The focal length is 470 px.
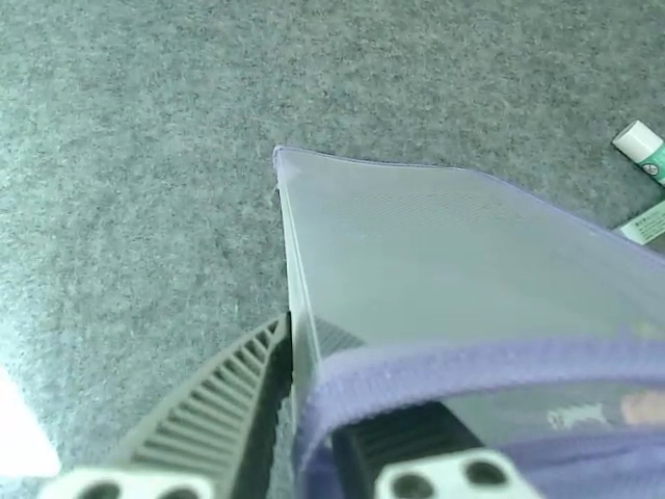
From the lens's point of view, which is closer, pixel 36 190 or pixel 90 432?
pixel 90 432

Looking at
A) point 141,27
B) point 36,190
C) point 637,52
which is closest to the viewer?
point 36,190

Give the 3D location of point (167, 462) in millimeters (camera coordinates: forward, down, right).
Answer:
(81, 36, -28)

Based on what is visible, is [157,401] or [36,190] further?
[36,190]

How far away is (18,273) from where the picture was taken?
247 mm

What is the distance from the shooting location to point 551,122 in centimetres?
32.1

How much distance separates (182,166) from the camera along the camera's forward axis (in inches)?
10.92

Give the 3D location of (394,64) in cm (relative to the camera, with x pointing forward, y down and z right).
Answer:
(31.9, -12.5, 4.3)

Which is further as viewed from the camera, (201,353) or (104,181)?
(104,181)

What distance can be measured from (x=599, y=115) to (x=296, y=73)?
21.1 centimetres

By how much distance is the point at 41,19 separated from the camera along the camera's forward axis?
0.30 meters

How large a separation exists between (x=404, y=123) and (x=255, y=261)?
13.3cm

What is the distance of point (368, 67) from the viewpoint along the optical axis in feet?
1.03

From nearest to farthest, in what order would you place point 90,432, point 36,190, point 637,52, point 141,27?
point 90,432
point 36,190
point 141,27
point 637,52

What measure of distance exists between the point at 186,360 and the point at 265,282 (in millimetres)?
58

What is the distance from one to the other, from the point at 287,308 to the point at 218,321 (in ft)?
0.12

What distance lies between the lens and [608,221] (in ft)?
0.99

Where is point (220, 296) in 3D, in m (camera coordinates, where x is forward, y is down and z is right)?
(0.257, 0.026, -0.060)

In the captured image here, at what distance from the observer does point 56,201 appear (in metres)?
0.26

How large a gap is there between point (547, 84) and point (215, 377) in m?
0.32

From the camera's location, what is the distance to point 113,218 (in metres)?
0.26

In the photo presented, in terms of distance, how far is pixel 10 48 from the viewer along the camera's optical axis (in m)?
0.29

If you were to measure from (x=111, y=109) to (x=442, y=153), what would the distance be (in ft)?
0.67
